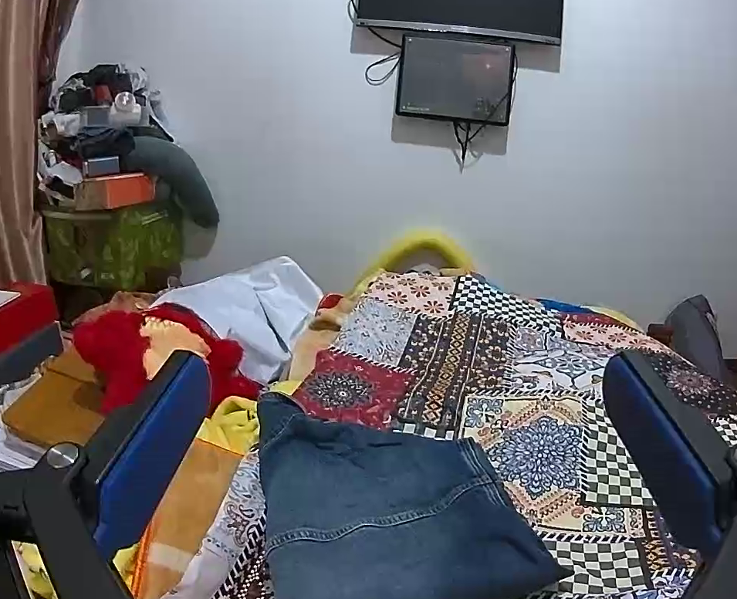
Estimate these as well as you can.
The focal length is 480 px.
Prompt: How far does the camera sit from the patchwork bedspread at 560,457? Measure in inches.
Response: 21.4 inches

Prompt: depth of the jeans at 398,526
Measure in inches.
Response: 16.5 inches

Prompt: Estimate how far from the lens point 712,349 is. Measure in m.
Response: 1.499 metres

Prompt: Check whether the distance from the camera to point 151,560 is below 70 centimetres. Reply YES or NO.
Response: YES

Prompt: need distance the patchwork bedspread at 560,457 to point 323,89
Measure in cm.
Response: 155.6 centimetres

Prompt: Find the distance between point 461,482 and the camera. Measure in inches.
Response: 17.8 inches

